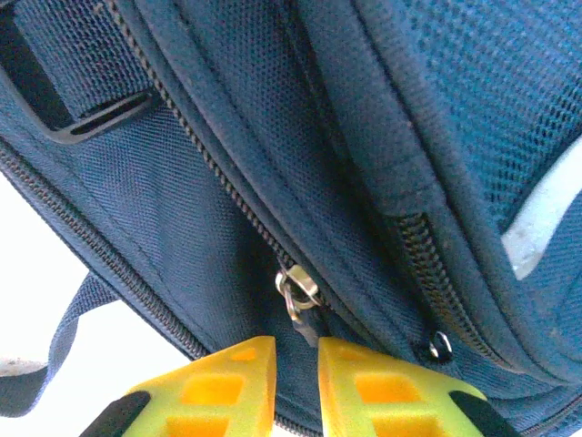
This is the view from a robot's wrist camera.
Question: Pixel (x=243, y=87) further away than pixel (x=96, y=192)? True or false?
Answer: False

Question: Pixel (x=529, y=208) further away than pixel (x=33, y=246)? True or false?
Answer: False

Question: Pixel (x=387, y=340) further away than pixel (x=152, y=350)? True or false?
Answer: False

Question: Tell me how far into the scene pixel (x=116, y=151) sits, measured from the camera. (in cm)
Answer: Approx. 9.1 cm

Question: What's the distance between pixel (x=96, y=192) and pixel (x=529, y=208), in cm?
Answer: Approx. 10.5 cm

